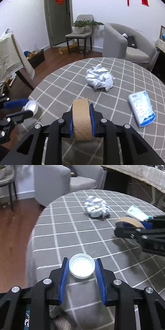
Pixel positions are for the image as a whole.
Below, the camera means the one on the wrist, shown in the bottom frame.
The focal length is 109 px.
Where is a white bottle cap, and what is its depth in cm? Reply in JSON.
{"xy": [82, 270], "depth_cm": 12.4}
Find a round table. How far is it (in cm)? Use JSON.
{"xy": [64, 231], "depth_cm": 20.3}
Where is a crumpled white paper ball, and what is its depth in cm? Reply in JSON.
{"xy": [97, 208], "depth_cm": 23.0}
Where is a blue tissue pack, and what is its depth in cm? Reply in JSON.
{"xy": [136, 212], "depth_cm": 26.2}
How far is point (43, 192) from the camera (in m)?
0.986
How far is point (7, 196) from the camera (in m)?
1.292
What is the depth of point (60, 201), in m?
0.292
